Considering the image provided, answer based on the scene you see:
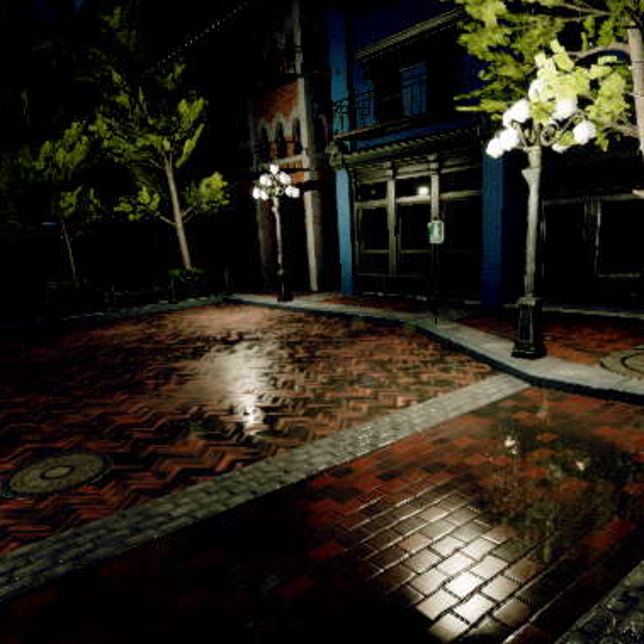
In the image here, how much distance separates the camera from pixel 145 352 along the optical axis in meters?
10.7

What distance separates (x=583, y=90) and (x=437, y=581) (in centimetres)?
653

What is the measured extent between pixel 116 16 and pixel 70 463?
12.7 metres

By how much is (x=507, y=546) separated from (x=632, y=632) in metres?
0.93

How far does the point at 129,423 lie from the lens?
6.60 metres

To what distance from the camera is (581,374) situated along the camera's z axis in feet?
22.9

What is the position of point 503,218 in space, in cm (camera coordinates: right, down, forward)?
(396, -221, 1218)

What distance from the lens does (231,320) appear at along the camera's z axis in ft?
45.7

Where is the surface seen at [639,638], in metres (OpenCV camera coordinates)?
(1.68, 1.67, 2.74)

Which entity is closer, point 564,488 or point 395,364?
point 564,488

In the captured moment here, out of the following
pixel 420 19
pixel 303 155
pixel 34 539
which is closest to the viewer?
pixel 34 539

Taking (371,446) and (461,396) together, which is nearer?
(371,446)

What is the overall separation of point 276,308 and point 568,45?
887 cm

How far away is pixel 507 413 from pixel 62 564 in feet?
15.4

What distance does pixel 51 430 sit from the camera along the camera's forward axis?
21.4 feet

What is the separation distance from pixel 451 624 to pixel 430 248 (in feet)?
39.3

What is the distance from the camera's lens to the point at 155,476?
5071mm

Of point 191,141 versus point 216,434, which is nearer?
point 216,434

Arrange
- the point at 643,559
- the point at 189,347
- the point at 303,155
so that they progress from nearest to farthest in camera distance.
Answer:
the point at 643,559 < the point at 189,347 < the point at 303,155

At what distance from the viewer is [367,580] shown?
3.34 metres

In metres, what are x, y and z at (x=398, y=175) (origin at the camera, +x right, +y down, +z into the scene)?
(1.98, -3.73, 14.57)

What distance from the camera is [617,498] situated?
4152 millimetres

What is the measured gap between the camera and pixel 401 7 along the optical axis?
13.9m
